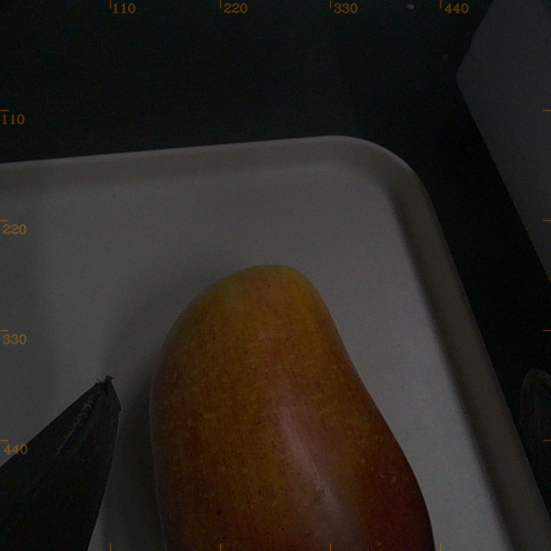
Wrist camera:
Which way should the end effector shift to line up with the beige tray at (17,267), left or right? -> From what I can see, left.
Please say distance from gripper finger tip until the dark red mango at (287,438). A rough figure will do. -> 1 centimetre.
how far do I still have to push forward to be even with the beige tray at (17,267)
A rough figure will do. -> I'd say 8 centimetres.
